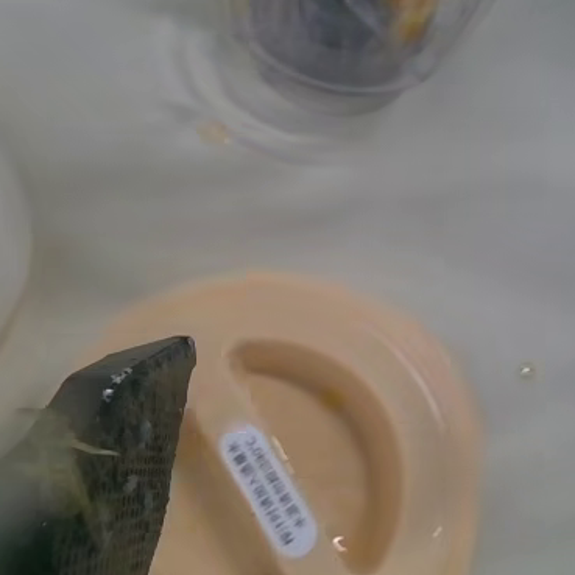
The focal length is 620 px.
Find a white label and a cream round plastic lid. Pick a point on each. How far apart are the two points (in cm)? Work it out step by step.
White label: at (281, 511), depth ≈ 15.2 cm
Cream round plastic lid: at (317, 543), depth ≈ 15.0 cm
Difference in the image plane ≈ 1.1 cm
Depth difference = 15.2 - 15.0 = 0.2 cm
Straight-line distance = √(difference in the image plane² + depth difference²) = √(1.1² + 0.2²) = 1.1 cm
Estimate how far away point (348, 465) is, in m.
0.17
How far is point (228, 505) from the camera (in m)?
0.15
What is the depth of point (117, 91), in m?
0.22
